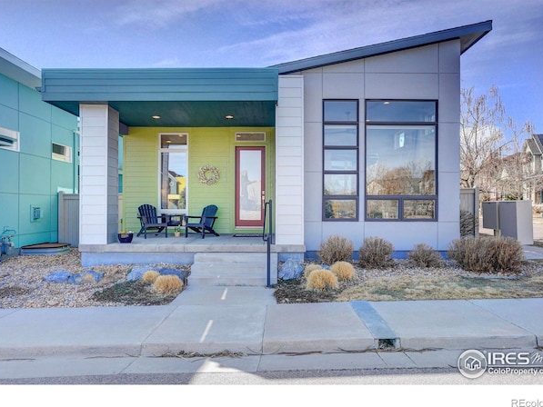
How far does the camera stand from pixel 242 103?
23.5 feet

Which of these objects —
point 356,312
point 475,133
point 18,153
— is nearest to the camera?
point 356,312

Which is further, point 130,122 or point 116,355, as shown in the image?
point 130,122

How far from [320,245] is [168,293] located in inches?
136

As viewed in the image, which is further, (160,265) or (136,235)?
(136,235)

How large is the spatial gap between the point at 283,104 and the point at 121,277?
475 cm

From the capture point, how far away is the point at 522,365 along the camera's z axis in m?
3.18

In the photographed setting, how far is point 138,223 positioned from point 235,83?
513 cm

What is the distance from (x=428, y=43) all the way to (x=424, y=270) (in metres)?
5.18

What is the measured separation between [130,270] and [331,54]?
6.34m

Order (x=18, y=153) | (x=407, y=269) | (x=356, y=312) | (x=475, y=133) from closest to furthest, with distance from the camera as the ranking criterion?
1. (x=356, y=312)
2. (x=407, y=269)
3. (x=18, y=153)
4. (x=475, y=133)

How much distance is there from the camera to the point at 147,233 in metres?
9.39

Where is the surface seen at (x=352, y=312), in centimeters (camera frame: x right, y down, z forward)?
(105, 142, 449)

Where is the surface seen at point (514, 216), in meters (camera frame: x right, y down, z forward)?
(6.50, 0.35, 9.17)

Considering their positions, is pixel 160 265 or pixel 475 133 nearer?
pixel 160 265

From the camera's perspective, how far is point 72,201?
33.4 feet

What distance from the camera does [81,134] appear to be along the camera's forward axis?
738 cm

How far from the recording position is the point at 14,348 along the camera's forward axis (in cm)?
361

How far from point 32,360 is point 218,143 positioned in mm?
6952

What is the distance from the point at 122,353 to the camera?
3.59 meters

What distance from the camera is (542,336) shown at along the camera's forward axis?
362 centimetres

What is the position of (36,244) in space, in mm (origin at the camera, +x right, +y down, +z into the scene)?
(-6250, 1103, 9402)

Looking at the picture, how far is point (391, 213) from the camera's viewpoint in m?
8.10
